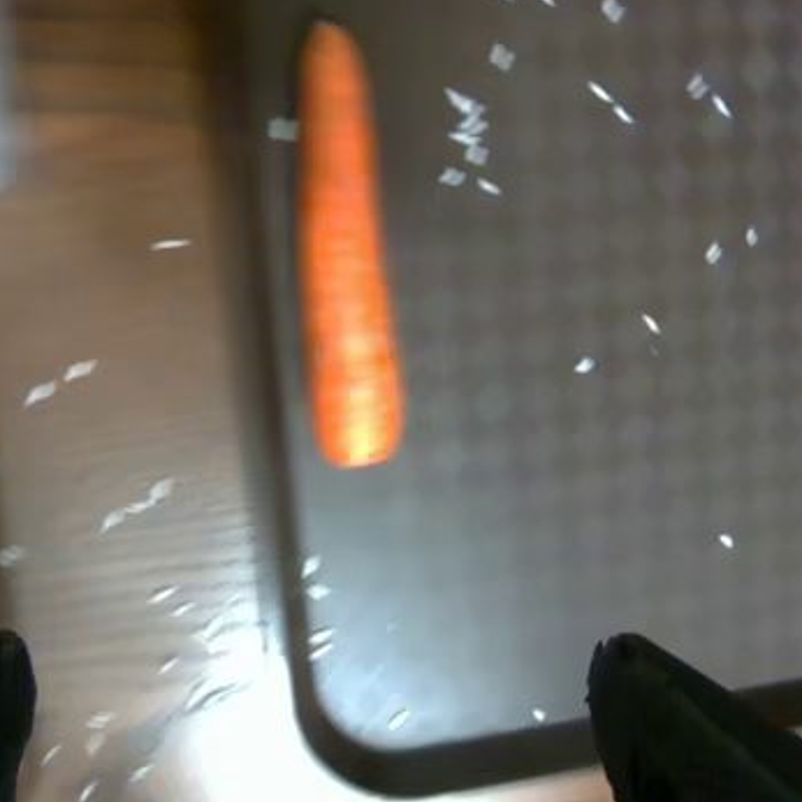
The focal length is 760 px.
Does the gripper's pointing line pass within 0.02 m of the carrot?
Yep

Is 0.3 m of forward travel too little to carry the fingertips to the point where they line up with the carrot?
Nope

